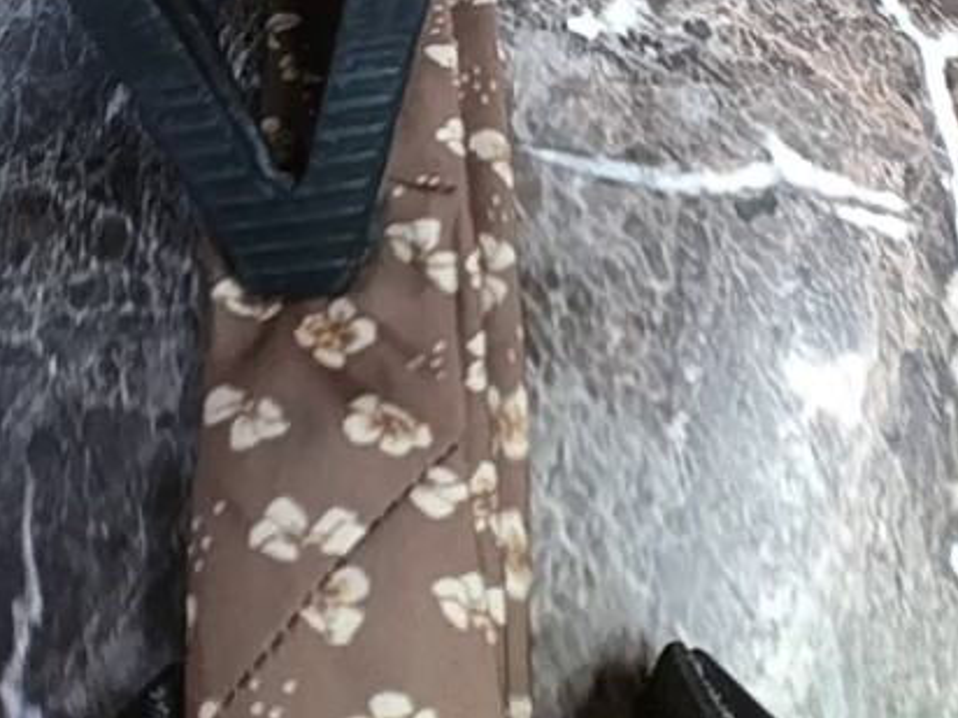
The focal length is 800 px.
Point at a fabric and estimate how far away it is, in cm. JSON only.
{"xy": [359, 702], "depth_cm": 7.5}
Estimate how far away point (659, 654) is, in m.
0.098
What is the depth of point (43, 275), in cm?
12.4
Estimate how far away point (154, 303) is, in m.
0.121
